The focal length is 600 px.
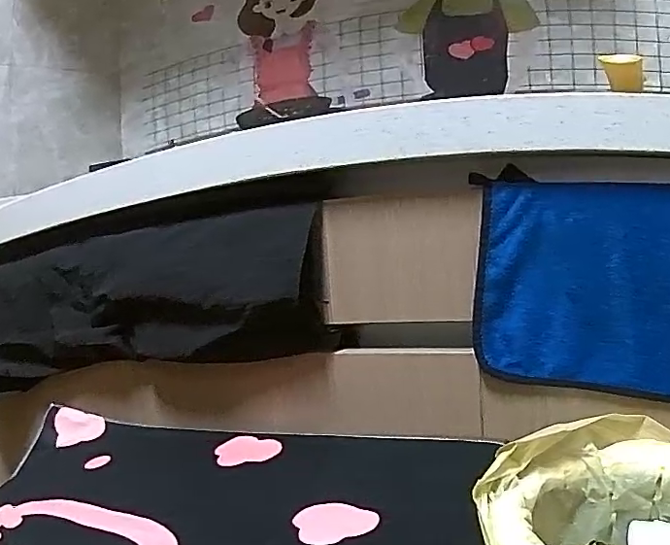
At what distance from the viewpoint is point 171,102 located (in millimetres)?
1346

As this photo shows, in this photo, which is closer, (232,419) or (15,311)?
(232,419)

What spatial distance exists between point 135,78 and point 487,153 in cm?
113.6

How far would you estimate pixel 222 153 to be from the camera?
61.3 cm

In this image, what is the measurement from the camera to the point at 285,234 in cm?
59.6

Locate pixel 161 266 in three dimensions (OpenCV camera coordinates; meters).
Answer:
(-0.193, -0.014, 0.650)

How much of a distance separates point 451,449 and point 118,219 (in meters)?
0.480

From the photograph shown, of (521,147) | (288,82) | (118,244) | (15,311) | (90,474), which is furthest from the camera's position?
(288,82)

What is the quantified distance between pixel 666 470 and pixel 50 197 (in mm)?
776

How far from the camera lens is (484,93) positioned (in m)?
1.070

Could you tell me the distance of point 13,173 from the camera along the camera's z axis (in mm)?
1104

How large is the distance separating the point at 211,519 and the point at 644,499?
0.394m

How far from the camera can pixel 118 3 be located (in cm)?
135.6

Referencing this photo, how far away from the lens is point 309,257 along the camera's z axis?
0.593 m

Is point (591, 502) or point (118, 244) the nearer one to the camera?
point (591, 502)

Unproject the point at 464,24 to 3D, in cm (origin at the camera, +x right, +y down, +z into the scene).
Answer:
(22.0, -48.7, 106.5)

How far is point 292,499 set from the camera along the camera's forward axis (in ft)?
1.639

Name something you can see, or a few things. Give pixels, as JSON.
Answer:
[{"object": "bin", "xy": [633, 536]}]
